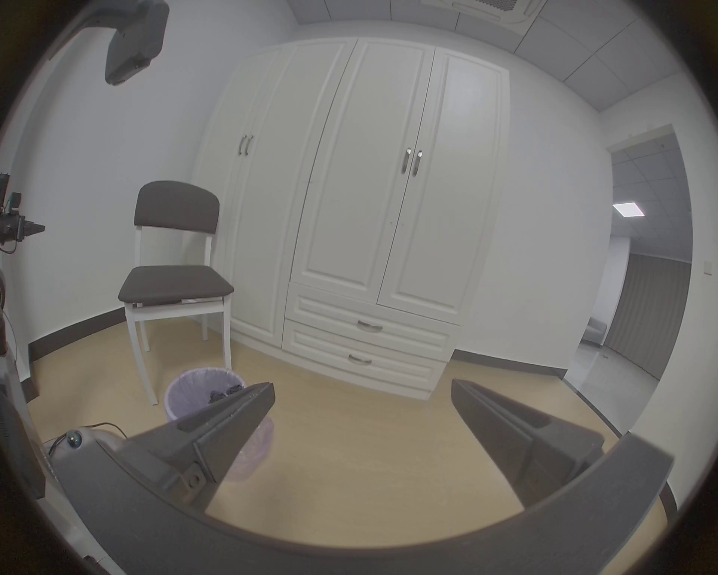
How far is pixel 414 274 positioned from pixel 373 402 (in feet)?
2.011

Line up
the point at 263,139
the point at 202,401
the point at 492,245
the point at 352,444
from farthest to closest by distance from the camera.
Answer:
1. the point at 492,245
2. the point at 263,139
3. the point at 352,444
4. the point at 202,401

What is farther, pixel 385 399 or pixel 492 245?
pixel 492 245

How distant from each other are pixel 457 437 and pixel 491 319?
91.5 cm

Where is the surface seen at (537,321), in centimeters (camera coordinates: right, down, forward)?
(144.2, 27.2, 121.1)

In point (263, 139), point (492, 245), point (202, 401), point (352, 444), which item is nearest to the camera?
point (202, 401)

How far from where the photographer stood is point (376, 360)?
867 millimetres

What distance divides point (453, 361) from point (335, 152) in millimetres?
1527

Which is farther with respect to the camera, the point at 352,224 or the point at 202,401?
the point at 352,224

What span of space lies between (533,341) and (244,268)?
6.980 feet

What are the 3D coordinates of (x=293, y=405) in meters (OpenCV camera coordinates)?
(-0.269, 0.484, 0.700)

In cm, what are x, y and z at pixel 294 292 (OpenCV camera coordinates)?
(-29.0, 1.9, 85.2)

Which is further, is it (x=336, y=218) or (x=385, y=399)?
(x=385, y=399)

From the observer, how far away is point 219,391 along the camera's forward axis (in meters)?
0.465

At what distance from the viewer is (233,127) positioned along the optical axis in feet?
2.386

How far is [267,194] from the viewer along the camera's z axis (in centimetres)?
78.0

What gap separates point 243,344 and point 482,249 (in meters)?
1.282

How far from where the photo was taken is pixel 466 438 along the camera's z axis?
665 mm

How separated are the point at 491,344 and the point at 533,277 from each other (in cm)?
60.3

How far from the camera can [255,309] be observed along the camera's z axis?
2.983 ft

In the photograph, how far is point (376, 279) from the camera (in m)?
0.794

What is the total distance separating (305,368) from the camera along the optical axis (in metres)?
0.947

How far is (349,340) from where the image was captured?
86.5 cm
